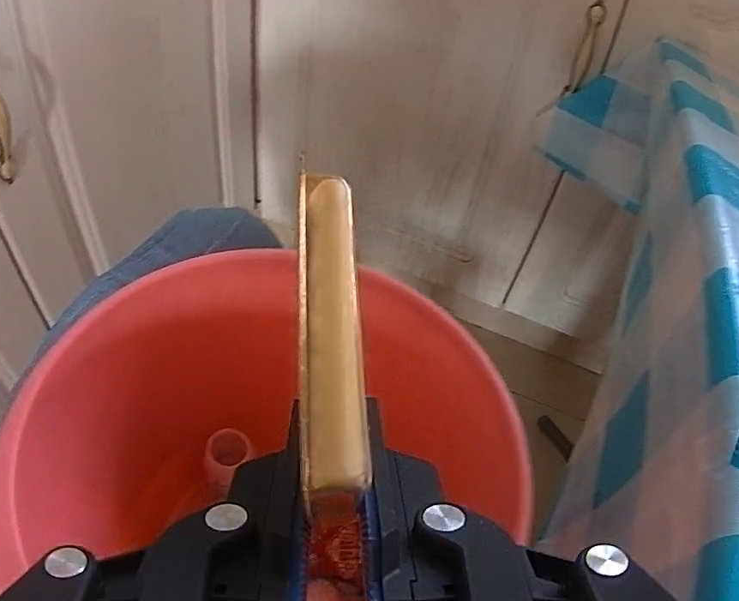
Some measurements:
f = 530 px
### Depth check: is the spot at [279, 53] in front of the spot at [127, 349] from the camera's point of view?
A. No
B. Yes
A.

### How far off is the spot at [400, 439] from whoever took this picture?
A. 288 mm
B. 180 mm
A.

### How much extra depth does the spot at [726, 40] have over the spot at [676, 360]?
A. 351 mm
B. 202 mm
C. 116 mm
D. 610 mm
B.

